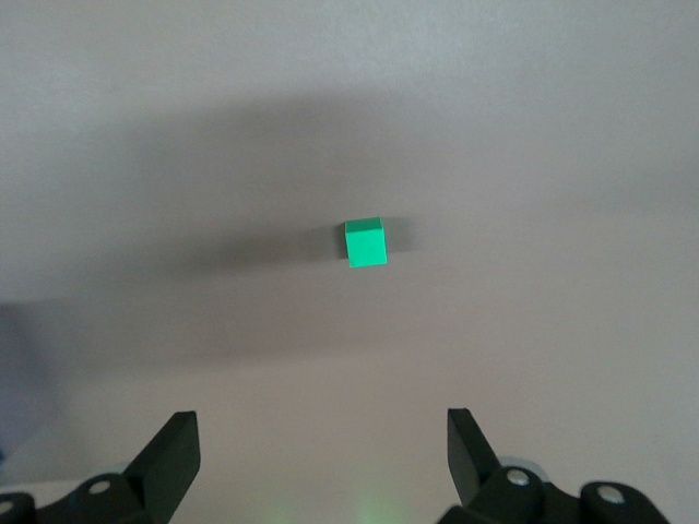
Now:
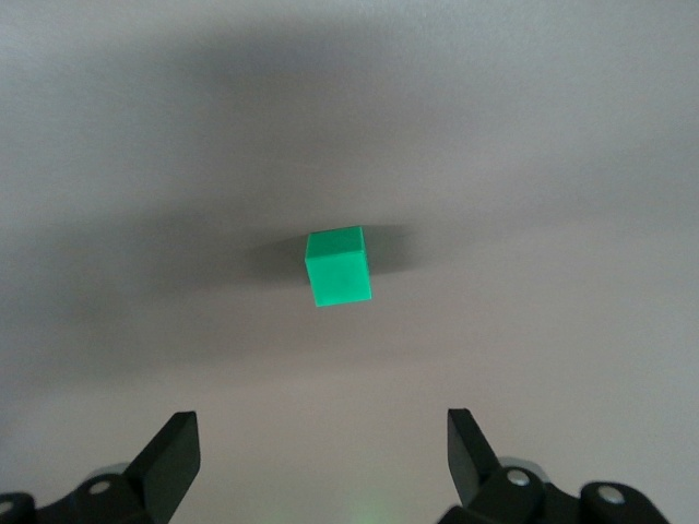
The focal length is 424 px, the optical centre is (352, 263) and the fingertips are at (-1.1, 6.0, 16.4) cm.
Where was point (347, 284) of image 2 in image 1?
[372, 252]
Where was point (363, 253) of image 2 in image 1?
[383, 231]
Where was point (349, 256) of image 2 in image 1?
[374, 232]
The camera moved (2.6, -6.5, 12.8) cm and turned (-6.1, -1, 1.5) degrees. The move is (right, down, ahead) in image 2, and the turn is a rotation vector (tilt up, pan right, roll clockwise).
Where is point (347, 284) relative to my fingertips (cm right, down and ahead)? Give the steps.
In image 1: (372, 252)
Lens distortion: small
With the camera's turn undone = (372, 252) rotated by (6.1, 1, -1.5) degrees = (379, 206)
Shift in y = 206 - 284 = -78 px
Pixels from centre = 206 - 263 = -57 px
Depth = (focal length × move down - pixels from centre × move ahead) / shift = (424 × (-6.5) - (-57) × 12.8) / (-78) = (-2756 - (-729.6)) / (-78) = -2026.4 / (-78) = 26.0 cm
Right of the camera = (x - centre x) × depth / focal length = (347 - 352) × 26.0 / 424 = -0.3 cm
Down from the camera = (y - centre y) × depth / focal length = (284 - 263) × 26.0 / 424 = 1.3 cm
From the fingertips = (right, down, depth) - fingertips = (-0.3, 1.3, 26.0) - (-1.1, 6.0, 16.4) = (0.8, -4.7, 9.6) cm
Between the fingers? no
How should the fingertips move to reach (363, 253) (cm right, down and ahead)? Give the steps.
In image 1: (383, 231)
Lens distortion: small
With the camera's turn undone = (383, 231) rotated by (6.1, 1, -1.5) degrees = (389, 184)
Shift in y = 184 - 253 = -69 px
Pixels from centre = 184 - 263 = -79 px
Depth = (focal length × move down - pixels from centre × move ahead) / shift = (424 × (-6.5) - (-79) × 12.8) / (-69) = (-2756 - (-1011.2)) / (-69) = -1744.8 / (-69) = 25.3 cm
Right of the camera = (x - centre x) × depth / focal length = (363 - 352) × 25.3 / 424 = 0.7 cm
Down from the camera = (y - centre y) × depth / focal length = (253 - 263) × 25.3 / 424 = -0.6 cm
From the fingertips = (right, down, depth) - fingertips = (0.7, -0.6, 25.3) - (-1.1, 6.0, 16.4) = (1.8, -6.6, 8.9) cm
Between the fingers? no
